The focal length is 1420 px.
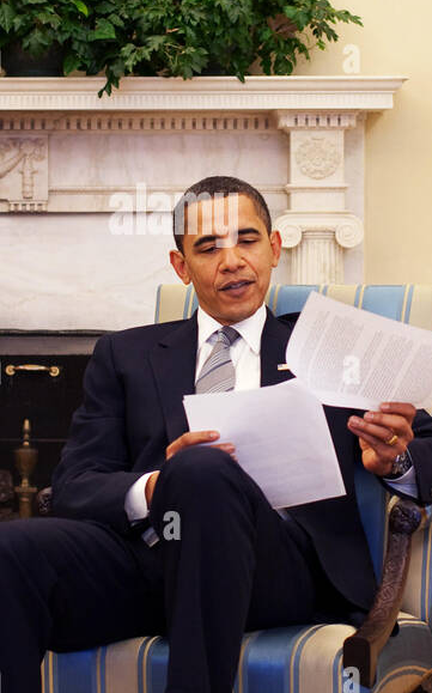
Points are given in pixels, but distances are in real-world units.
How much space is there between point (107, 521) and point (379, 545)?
1.89 ft

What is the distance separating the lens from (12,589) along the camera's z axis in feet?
7.91

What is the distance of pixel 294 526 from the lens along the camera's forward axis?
2662 millimetres

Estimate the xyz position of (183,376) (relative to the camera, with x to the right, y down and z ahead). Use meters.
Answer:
(-0.06, 0.06, 2.83)

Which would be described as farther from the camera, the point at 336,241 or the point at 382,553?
the point at 336,241

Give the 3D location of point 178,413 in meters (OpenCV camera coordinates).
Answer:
(-0.07, 0.13, 2.78)

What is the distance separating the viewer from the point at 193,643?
232 centimetres

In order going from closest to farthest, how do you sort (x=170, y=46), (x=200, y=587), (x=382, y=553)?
(x=200, y=587)
(x=382, y=553)
(x=170, y=46)

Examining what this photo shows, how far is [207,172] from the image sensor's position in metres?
4.22

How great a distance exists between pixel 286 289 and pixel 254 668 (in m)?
0.94

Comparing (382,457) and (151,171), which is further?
(151,171)

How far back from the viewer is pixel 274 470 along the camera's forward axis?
253 cm

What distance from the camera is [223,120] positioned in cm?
418

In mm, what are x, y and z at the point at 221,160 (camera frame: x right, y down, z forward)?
(18, -553, 4202)

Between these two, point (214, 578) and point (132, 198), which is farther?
point (132, 198)

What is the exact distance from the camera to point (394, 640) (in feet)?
8.52

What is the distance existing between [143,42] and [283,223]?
26.2 inches

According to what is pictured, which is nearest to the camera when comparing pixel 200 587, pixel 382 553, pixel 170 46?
pixel 200 587

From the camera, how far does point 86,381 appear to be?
283 cm

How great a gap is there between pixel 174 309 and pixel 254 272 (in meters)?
0.33

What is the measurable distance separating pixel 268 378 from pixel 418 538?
42cm

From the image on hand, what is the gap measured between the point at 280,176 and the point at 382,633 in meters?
2.00

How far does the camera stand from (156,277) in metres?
4.21
